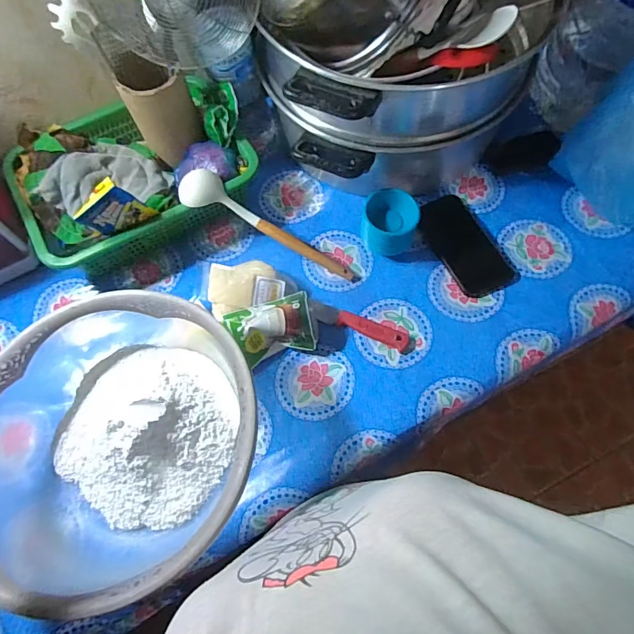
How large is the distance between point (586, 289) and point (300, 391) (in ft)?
1.309

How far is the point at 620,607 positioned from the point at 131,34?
664 millimetres

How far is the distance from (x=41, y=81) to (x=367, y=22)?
0.427 meters

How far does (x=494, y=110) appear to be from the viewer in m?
0.594

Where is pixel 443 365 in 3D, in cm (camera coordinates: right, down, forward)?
(15.9, 6.0, 55.2)

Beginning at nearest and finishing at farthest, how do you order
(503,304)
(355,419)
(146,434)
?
1. (146,434)
2. (355,419)
3. (503,304)

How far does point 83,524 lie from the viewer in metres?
0.498

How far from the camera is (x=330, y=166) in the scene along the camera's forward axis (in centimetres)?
56.8

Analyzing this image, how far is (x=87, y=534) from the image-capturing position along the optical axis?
495mm

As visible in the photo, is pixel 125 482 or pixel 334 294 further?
pixel 334 294

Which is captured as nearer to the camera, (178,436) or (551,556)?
(551,556)

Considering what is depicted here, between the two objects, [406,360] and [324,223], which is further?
[324,223]

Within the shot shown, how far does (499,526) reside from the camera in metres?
0.261

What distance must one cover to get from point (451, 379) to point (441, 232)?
22.2 cm

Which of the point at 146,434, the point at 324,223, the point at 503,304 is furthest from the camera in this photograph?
the point at 324,223

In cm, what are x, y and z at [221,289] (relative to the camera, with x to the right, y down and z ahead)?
(-12.5, -3.6, 57.7)

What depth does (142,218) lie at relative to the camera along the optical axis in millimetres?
567

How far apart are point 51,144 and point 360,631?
2.128 ft

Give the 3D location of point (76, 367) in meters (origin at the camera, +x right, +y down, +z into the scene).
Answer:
(-0.313, 0.066, 0.572)

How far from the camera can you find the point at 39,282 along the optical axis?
633 mm

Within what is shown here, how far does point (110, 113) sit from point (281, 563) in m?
0.647

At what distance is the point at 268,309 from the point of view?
0.566 meters

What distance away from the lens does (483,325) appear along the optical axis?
573 millimetres
